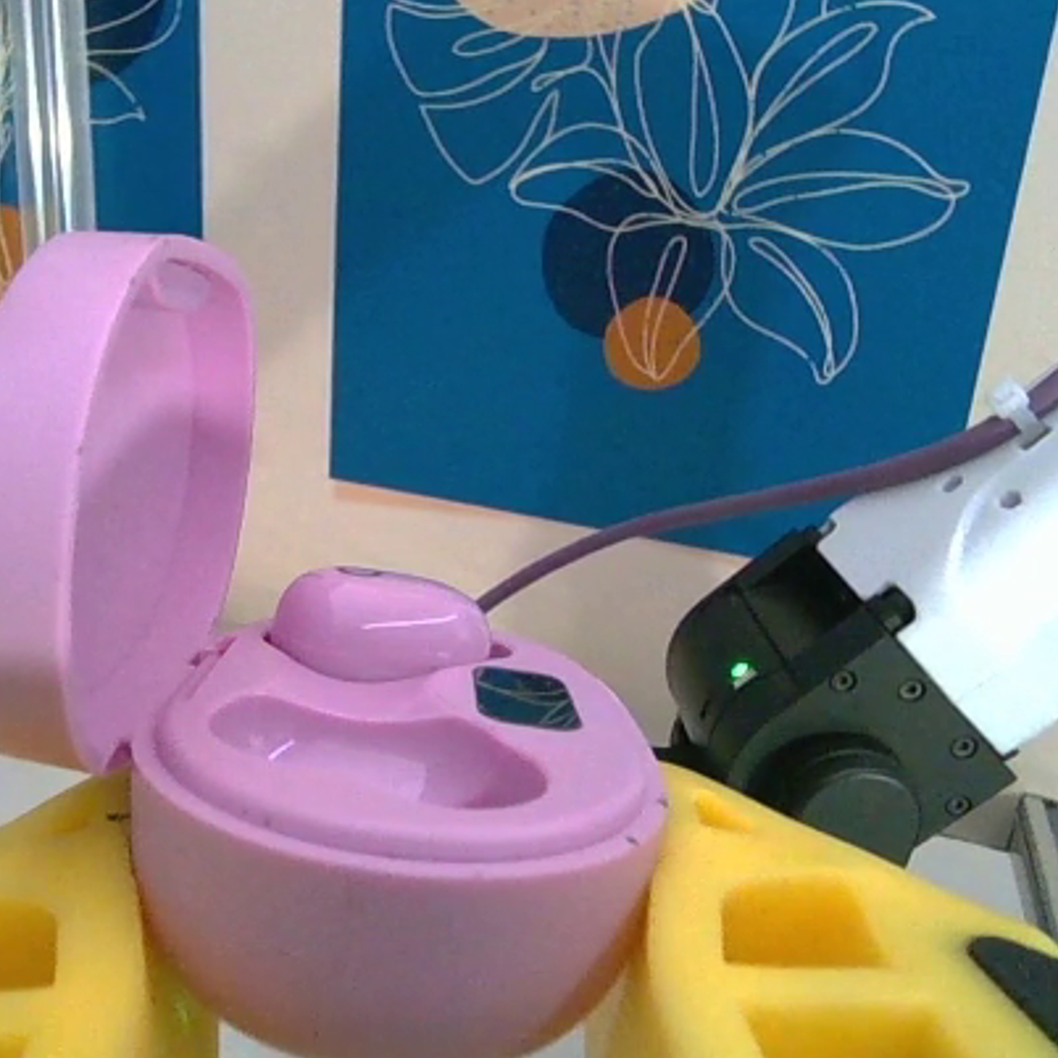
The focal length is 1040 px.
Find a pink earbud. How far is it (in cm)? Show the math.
Pixel: (359, 625)
Edge pixels: (272, 625), (488, 625)
Apparent size = 488 − 272 = 216 px
Real size ≈ 1.9 cm
Depth = focal length × real size / apparent size = 1040 × 1.9 / 216 = 9.1 cm
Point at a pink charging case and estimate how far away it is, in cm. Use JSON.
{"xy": [398, 814], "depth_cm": 6.3}
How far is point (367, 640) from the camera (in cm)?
8.7
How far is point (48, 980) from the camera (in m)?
0.07
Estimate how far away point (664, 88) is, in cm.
62.5
